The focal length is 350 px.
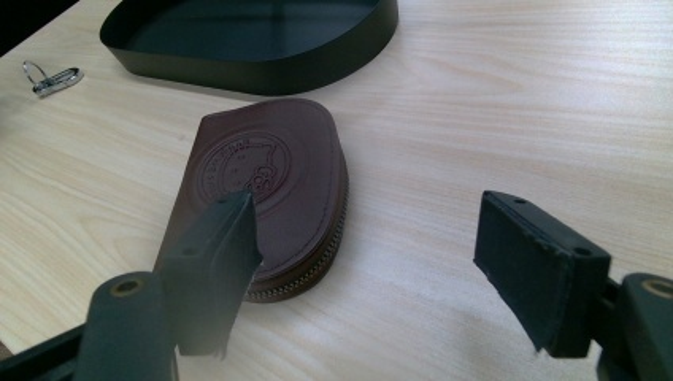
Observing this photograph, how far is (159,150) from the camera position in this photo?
0.244 m

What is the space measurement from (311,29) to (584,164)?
8.56 inches

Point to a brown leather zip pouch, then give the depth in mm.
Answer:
(265, 186), 162 mm

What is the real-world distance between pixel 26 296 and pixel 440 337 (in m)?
0.228

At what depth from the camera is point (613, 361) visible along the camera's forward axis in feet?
0.204

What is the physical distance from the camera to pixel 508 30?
0.224 m

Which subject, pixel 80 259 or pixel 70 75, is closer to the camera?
pixel 80 259

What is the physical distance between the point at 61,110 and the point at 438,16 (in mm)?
340

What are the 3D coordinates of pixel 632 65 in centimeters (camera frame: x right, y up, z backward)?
(15.9, 6.7, -18.4)

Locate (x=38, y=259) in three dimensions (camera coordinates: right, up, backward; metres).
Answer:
(-0.183, -0.043, -0.211)

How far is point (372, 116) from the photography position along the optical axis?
0.211 m

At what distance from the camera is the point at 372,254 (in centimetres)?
16.1

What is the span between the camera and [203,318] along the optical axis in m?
0.069

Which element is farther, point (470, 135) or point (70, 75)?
point (70, 75)

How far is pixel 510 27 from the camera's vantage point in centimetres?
22.6

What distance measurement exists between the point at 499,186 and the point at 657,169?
0.065 metres

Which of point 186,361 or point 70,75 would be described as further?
point 70,75

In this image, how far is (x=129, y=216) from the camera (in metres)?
0.213
